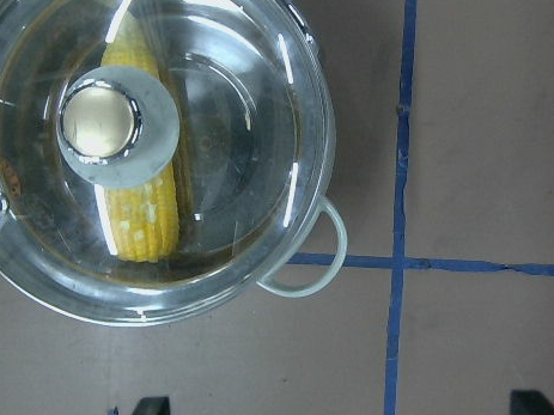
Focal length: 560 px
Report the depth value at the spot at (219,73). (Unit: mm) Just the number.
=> 435
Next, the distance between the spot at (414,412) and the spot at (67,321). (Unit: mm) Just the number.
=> 318
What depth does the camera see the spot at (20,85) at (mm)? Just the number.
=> 390
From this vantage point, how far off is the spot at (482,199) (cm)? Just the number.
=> 46.4
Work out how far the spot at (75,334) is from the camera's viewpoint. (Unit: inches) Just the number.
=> 19.9
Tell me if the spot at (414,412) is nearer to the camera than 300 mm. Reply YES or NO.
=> NO
